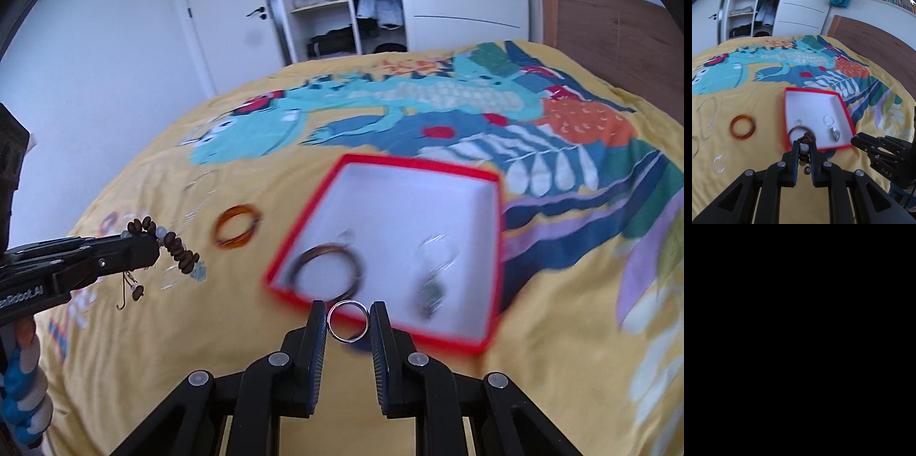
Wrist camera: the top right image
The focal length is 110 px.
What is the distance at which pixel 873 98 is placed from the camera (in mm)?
469

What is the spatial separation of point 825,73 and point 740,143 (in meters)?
0.511

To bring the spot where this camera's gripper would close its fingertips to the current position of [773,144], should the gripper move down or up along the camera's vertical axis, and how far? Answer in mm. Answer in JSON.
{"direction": "down", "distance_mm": 42}

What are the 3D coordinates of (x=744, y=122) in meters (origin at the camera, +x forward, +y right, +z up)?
(0.264, -0.167, -0.029)

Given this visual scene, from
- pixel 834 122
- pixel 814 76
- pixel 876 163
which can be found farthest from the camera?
pixel 814 76

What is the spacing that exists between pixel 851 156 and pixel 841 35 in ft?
4.440

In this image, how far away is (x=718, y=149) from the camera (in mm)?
194

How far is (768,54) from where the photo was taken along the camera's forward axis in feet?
1.871

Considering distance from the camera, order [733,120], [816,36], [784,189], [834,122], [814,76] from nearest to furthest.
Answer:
[784,189] < [733,120] < [834,122] < [814,76] < [816,36]

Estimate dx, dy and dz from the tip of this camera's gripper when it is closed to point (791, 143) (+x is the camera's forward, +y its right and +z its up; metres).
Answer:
(0.134, -0.034, -0.042)

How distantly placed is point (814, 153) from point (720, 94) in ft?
1.280

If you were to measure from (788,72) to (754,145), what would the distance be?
0.355m

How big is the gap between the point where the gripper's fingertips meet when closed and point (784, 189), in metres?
0.146

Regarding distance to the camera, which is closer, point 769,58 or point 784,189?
point 784,189

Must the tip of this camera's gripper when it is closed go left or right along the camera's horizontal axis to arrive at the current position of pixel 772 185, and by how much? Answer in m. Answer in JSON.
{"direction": "left", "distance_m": 0.021}

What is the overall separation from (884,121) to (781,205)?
1.649ft

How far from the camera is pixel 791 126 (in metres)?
0.293

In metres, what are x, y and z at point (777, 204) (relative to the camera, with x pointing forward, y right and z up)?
(0.041, -0.015, -0.052)

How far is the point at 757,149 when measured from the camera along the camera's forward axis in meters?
0.230

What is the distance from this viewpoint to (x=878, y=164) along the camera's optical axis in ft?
0.342

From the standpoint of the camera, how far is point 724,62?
433mm

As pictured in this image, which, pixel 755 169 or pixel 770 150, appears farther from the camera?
pixel 770 150

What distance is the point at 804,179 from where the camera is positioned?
209mm

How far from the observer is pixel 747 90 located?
33.9 cm

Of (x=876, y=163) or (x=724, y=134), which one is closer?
(x=876, y=163)

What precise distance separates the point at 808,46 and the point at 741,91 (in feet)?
2.476

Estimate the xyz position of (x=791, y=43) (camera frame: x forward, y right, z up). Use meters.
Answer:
(0.788, -0.108, 0.598)
